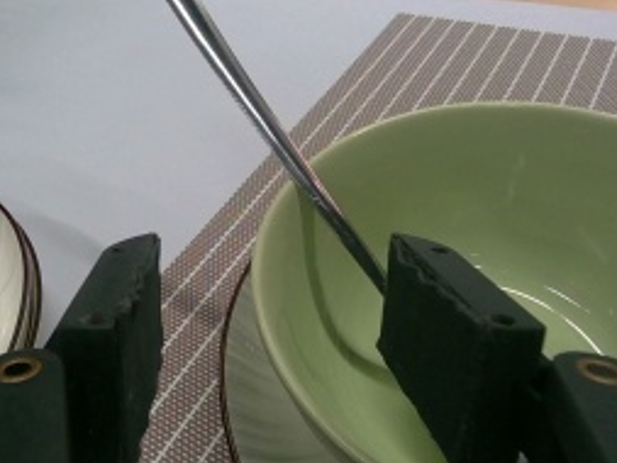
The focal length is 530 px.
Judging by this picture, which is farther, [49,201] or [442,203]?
[49,201]

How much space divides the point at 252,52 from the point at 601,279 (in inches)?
9.95

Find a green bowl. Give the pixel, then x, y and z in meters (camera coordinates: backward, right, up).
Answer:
(554, 210), at (-0.174, 0.074, 0.006)

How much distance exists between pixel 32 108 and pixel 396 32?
239 mm

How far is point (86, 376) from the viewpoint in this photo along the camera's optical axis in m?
0.071

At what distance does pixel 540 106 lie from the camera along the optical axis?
16.3 centimetres

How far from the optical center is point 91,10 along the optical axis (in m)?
0.419

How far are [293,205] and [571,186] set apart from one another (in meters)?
0.083

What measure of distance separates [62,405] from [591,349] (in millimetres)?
164

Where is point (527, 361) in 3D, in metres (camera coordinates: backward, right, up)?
(-0.072, 0.027, -0.017)

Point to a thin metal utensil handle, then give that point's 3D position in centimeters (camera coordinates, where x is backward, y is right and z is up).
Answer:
(249, 93), at (-14.9, -1.7, 3.9)

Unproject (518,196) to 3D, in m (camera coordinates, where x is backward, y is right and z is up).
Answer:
(-0.176, 0.064, 0.011)

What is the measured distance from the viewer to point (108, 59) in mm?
359

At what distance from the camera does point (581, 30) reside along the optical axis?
338 mm

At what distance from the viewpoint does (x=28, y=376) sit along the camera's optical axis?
62 mm

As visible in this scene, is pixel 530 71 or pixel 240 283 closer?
pixel 240 283

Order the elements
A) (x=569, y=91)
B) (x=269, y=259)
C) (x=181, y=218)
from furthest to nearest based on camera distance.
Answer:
1. (x=569, y=91)
2. (x=181, y=218)
3. (x=269, y=259)

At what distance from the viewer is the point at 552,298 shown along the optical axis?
0.183 meters

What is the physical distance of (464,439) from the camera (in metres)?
0.075
